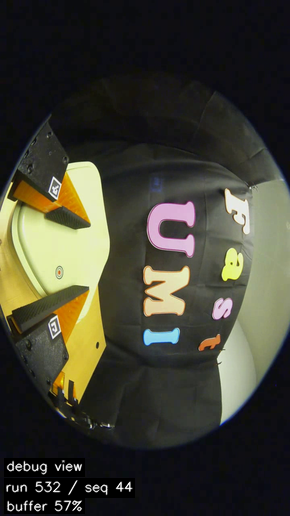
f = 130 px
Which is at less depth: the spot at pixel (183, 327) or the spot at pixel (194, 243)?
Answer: The spot at pixel (194, 243).
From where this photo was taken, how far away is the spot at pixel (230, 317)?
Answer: 723 mm.
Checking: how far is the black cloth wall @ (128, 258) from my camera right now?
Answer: 691 mm.
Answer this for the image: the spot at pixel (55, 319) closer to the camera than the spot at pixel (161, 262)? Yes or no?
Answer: Yes.
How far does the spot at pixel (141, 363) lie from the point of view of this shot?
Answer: 758 mm.
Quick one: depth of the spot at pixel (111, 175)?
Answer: 628 mm.
